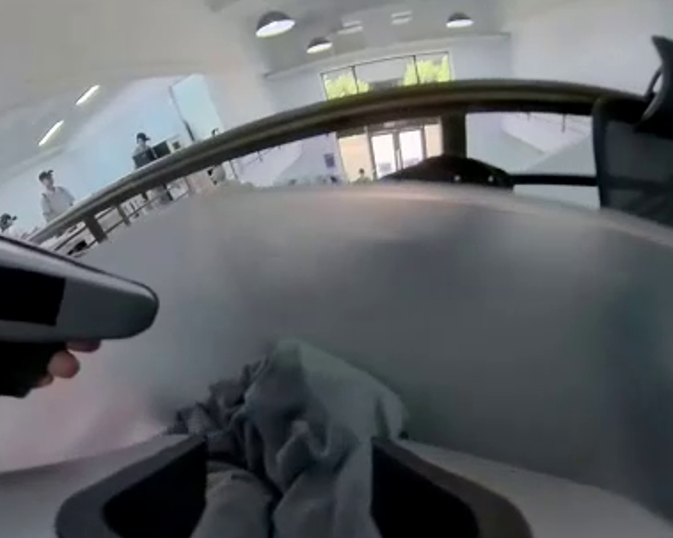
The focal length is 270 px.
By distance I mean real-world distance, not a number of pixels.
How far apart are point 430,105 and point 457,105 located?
58 mm

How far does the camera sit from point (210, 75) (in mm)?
4087

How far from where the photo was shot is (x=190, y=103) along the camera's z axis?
4235 millimetres

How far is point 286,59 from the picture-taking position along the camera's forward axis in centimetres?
539.5

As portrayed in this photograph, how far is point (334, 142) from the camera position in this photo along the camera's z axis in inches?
274.26

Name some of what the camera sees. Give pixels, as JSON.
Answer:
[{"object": "crumpled grey garment", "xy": [288, 469]}, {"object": "pale basket wall", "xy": [572, 327]}]

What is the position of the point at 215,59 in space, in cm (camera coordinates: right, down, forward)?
(-193.8, -376.0, 386.9)

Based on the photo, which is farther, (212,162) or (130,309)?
(212,162)

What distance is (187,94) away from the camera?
4113 millimetres

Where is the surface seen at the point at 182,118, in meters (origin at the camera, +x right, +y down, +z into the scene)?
(-2.833, -3.013, 4.375)

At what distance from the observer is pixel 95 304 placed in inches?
3.27

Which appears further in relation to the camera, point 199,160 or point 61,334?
point 199,160

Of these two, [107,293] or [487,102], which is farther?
[487,102]

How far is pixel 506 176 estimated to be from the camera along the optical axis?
42.7 cm

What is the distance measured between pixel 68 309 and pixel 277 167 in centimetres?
619.9

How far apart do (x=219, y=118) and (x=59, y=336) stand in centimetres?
556.6

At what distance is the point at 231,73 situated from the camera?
4.68 m

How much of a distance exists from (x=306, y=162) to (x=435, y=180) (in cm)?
739.0
